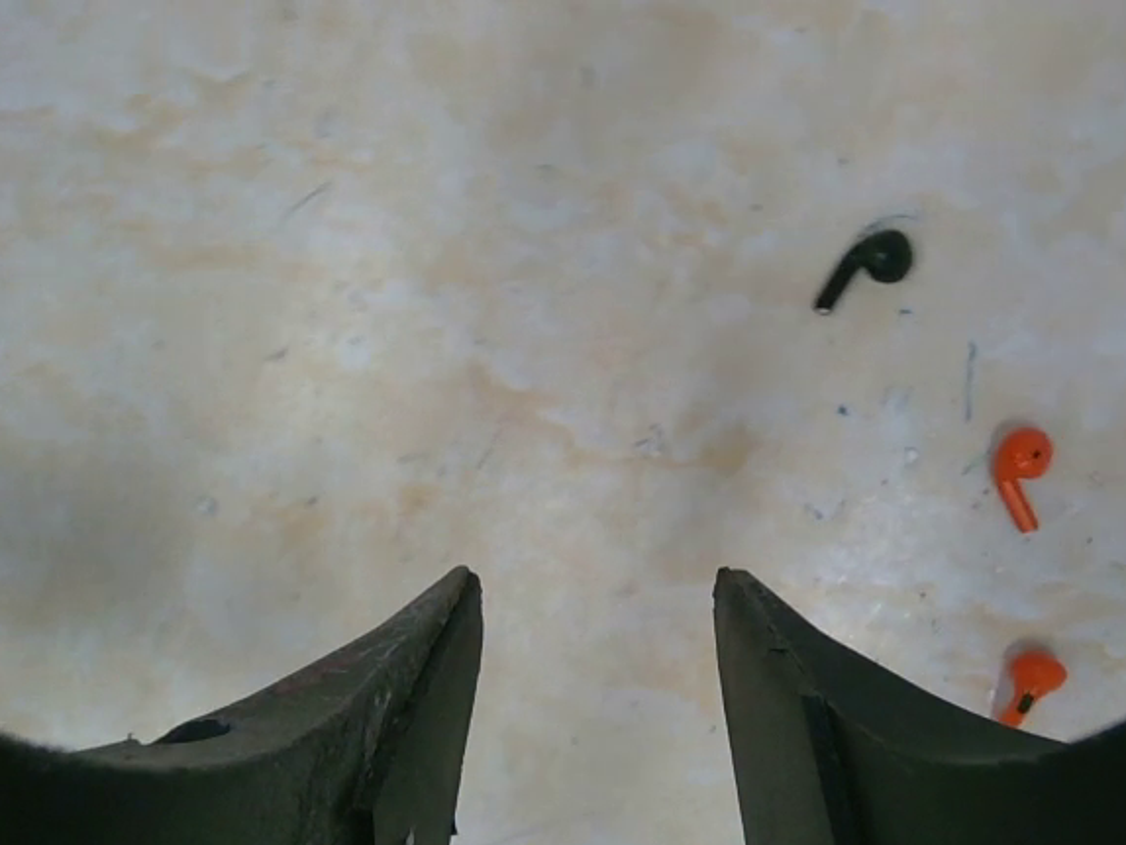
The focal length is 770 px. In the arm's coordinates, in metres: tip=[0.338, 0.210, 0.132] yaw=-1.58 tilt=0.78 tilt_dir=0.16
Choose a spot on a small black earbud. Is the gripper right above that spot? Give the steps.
Small black earbud: at (885, 253)
Going straight down, the gripper lands at: (662, 502)
Gap right in the picture ≈ 0.067 m
Gap up in the picture ≈ 0.080 m
Picture right, in the arm's axes = (cos(yaw), sin(yaw)) = (cos(-1.58), sin(-1.58)) = (-0.009, -1.000)
Picture up, in the arm's axes = (-sin(yaw), cos(yaw)) = (1.000, -0.009)
Move = gap right * picture right + gap up * picture up = 0.067 * (-0.009, -1.000) + 0.080 * (1.000, -0.009) = (0.079, -0.068) m
New position = tip + move = (0.338, 0.210) + (0.079, -0.068) = (0.417, 0.142) m
Distance to move = sqrt(0.079^2 + (-0.068)^2) = 0.104 m
Lined up (within 0.02 m)? 0.104 >= 0.02, so no
